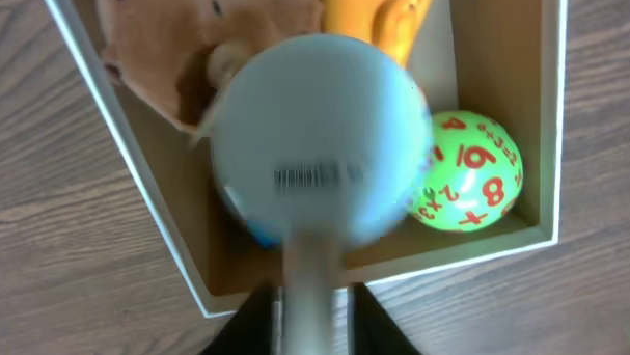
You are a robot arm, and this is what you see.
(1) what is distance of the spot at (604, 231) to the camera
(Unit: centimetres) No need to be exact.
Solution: Looks like 29 centimetres.
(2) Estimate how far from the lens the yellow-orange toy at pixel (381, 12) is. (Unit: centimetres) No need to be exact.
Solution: Approximately 15 centimetres.
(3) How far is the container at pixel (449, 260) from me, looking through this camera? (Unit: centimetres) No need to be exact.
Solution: That's 17 centimetres.
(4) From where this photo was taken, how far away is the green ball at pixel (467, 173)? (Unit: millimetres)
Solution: About 153 millimetres from the camera.
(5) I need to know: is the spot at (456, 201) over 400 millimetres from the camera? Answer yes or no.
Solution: no
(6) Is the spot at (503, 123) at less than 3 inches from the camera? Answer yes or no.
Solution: no
